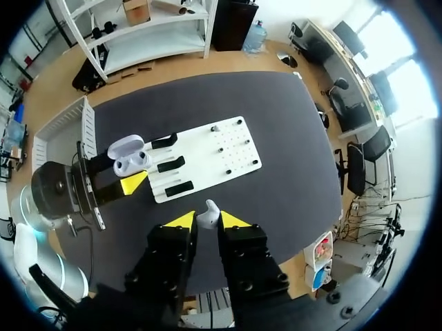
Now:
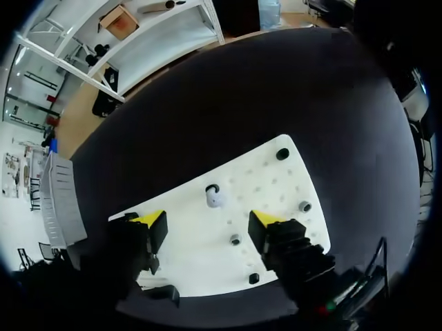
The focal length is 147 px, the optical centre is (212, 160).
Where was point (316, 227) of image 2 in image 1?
[253, 152]
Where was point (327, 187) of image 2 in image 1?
[257, 139]
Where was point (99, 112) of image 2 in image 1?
[80, 86]
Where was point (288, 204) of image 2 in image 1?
[241, 140]
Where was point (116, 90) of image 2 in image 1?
[103, 68]
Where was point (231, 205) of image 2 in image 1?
[219, 136]
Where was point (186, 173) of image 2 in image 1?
[200, 123]
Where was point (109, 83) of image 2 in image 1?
[99, 59]
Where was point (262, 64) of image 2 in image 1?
[238, 88]
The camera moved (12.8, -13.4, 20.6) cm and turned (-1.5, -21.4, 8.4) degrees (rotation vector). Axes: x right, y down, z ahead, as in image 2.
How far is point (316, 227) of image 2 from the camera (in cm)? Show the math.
In image 1: (253, 152)
Lens distortion: too large to triangulate
Depth ≈ 12.0 cm
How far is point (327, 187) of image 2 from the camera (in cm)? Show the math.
In image 1: (257, 139)
Lens distortion: too large to triangulate
Depth ≈ 12.8 cm
